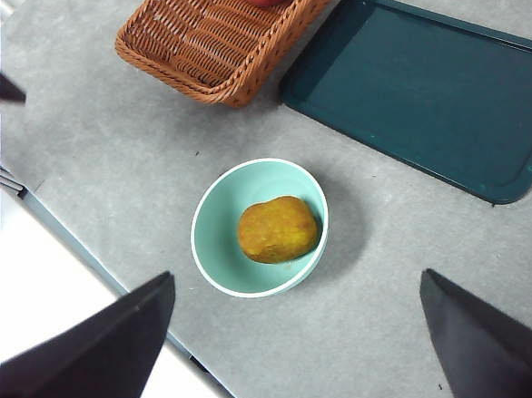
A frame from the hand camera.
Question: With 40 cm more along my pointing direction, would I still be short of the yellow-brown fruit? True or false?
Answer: False

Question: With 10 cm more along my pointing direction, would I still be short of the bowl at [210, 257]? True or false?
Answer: True

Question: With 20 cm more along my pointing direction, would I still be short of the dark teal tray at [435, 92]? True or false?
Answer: True

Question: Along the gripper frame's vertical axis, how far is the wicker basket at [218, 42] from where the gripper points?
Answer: Up 5.4 cm

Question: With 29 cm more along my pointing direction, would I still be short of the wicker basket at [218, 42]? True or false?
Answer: True

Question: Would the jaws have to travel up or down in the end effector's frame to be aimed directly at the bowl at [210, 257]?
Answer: Down

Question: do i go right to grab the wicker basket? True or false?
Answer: False

